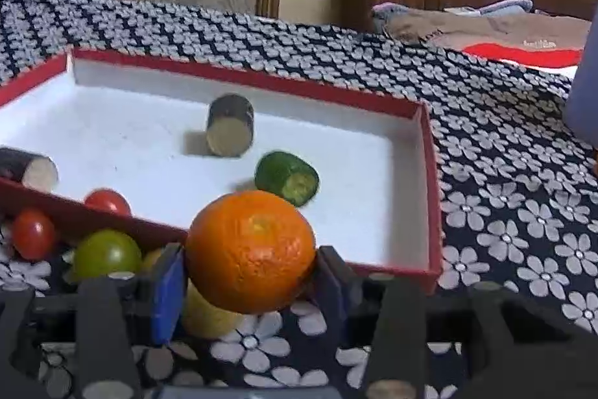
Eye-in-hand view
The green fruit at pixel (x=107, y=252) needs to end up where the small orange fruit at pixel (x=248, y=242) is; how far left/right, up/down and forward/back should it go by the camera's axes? 6.6 cm to the right, 2.5 cm up, 8.5 cm back
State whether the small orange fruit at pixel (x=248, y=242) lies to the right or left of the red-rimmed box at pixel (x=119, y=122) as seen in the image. right
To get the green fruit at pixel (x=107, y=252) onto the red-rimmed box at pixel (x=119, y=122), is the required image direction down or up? up
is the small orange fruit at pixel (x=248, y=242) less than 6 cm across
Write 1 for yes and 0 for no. 1
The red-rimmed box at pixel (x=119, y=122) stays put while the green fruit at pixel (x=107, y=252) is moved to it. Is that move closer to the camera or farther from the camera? farther
